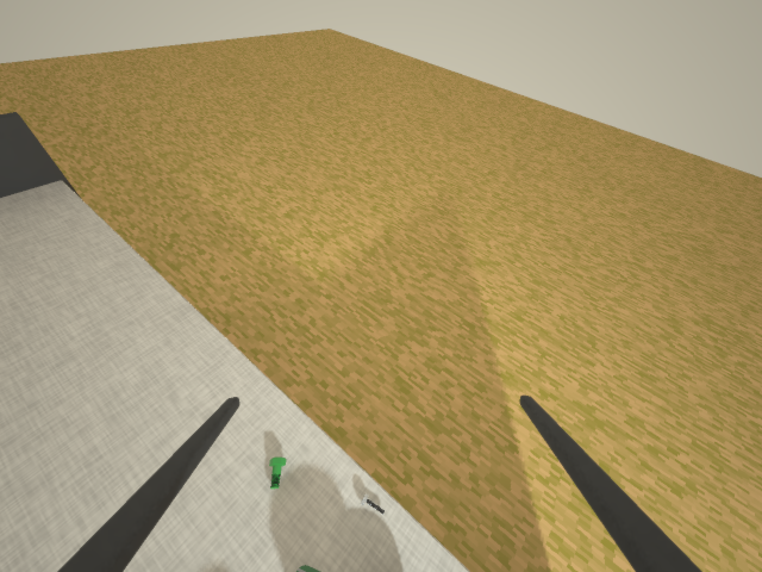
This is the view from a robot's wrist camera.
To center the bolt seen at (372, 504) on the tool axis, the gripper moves 1.2 cm left and 30.6 cm down.
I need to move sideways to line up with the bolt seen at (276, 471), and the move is 13.7 cm left.
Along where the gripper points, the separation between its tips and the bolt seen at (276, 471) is 22.6 cm.
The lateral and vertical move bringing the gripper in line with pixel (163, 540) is 25.4 cm left and 31.0 cm down.
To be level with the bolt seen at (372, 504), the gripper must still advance 21.0 cm.
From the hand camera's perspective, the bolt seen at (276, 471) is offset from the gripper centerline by 26.9 cm down.
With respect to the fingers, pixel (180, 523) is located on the left.
